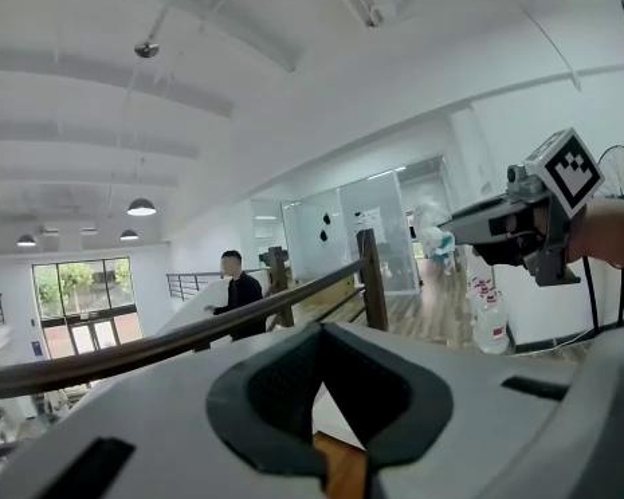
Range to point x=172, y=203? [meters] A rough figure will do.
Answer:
~5.13 m.
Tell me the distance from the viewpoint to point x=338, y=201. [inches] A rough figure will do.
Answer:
~167 in.
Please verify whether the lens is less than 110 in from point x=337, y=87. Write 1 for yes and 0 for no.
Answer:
1
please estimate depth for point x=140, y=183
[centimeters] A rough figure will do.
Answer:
~408 cm.
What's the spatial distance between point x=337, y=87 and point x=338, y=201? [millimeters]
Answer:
~2510 mm.
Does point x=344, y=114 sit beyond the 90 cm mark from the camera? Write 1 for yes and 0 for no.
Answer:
1
